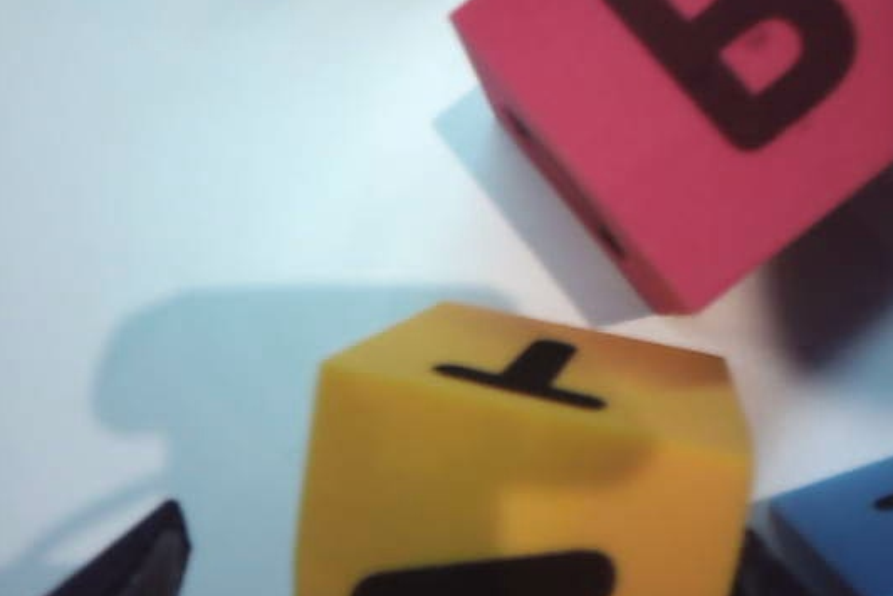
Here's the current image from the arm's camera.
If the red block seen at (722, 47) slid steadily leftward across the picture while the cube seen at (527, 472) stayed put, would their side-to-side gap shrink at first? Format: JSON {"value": "yes"}
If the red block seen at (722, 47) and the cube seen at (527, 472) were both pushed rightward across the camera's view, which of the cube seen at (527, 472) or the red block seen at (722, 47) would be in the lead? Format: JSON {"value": "the red block"}
